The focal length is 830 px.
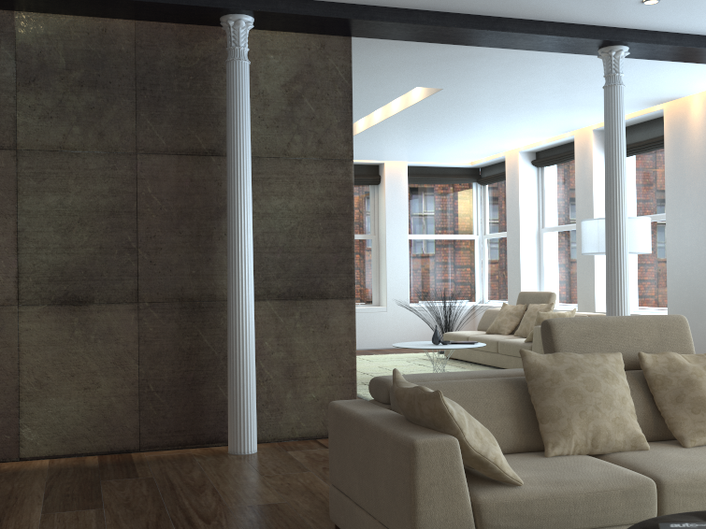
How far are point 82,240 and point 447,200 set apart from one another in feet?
30.8

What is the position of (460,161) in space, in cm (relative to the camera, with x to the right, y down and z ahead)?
(172, -166, 1334)

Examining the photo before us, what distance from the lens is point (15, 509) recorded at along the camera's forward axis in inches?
163

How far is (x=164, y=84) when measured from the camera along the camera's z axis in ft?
18.4

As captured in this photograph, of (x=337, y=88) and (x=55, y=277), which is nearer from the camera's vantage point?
(x=55, y=277)

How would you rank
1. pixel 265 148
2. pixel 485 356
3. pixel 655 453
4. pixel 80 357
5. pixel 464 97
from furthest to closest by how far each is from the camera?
pixel 485 356 > pixel 464 97 > pixel 265 148 > pixel 80 357 > pixel 655 453

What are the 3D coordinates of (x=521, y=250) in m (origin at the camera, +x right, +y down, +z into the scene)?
(2.50, -0.20, 12.40)

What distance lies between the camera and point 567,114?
9.61 meters

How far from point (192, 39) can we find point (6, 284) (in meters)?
2.05

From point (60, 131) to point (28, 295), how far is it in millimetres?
1092

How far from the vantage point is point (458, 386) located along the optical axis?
361 cm

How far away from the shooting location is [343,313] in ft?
19.6

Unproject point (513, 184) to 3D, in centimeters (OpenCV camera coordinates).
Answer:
(242, -120, 1256)

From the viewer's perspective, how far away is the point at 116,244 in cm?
549

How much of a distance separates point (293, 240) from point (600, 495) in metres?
3.28

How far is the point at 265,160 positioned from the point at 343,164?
58cm

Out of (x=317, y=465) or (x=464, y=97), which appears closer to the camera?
(x=317, y=465)

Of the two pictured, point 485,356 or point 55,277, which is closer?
point 55,277

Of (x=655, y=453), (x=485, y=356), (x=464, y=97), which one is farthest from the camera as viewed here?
(x=485, y=356)

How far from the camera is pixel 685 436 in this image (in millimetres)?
3629

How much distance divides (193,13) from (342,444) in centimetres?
320

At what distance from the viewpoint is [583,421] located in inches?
138

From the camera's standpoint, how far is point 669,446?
3.64 meters
